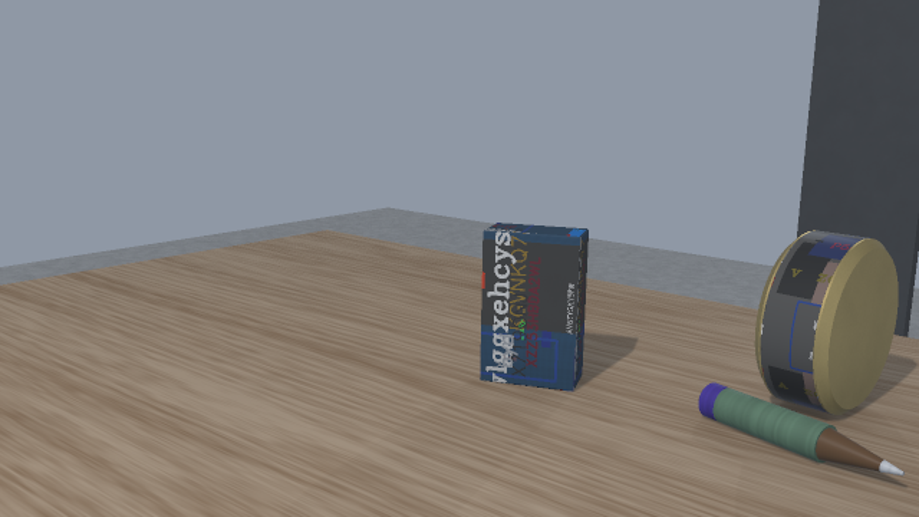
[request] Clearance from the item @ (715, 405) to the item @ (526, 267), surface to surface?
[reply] 6.3 cm
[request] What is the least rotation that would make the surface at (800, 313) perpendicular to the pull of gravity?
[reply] 73 deg
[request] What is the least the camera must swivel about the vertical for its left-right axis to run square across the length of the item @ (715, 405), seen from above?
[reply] 35 deg
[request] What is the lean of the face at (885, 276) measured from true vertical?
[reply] 0 deg
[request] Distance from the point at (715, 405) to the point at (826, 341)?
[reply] 5.6 cm
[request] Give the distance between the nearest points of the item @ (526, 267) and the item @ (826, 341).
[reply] 8.4 cm
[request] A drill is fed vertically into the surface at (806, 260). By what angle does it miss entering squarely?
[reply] 38 deg
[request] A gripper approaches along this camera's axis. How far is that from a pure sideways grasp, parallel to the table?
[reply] 12 deg
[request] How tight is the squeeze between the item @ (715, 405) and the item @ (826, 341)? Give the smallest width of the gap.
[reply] 1.5 cm
